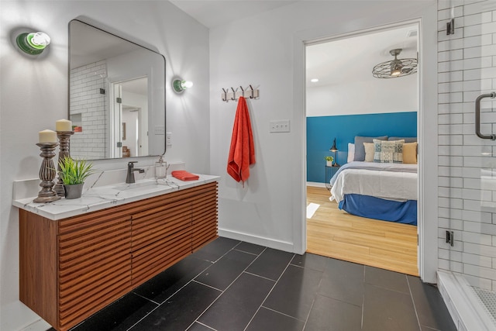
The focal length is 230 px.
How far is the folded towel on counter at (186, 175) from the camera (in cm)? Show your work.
Endpoints: (171, 171), (197, 180)
Physical span ≈ 24.1 cm
Span in the image = √((197 − 171)² + (180 − 171)²) = 28 px
Distance = focal length × physical span ÷ span in the image = 230 × 24.1 ÷ 28 = 198.0 cm
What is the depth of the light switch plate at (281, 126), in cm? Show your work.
Endpoints: (269, 126), (290, 126)
Physical span ≈ 21.1 cm
Span in the image = 290 − 269 = 21 px
Distance = focal length × physical span ÷ span in the image = 230 × 21.1 ÷ 21 = 231.1 cm
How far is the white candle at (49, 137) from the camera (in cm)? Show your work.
Endpoints: (38, 136), (57, 136)
Physical span ≈ 10.1 cm
Span in the image = 57 − 38 = 19 px
Distance = focal length × physical span ÷ span in the image = 230 × 10.1 ÷ 19 = 122.3 cm
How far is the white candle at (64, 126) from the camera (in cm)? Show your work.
Endpoints: (55, 125), (72, 125)
Physical span ≈ 9.5 cm
Span in the image = 72 − 55 = 17 px
Distance = focal length × physical span ÷ span in the image = 230 × 9.5 ÷ 17 = 128.5 cm
